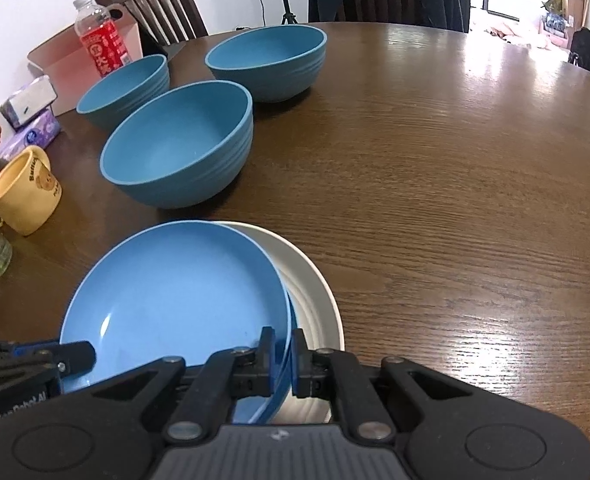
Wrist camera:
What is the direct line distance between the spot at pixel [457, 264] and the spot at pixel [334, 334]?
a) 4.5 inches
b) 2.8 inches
a)
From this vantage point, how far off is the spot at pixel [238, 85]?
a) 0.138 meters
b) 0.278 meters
b)
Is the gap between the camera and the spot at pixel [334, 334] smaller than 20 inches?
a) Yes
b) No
a)
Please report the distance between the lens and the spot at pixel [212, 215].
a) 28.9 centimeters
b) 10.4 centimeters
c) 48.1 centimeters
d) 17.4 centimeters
a)
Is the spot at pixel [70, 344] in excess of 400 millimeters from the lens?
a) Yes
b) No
b)
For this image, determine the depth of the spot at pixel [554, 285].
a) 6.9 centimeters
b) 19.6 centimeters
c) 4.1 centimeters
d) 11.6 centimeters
b)
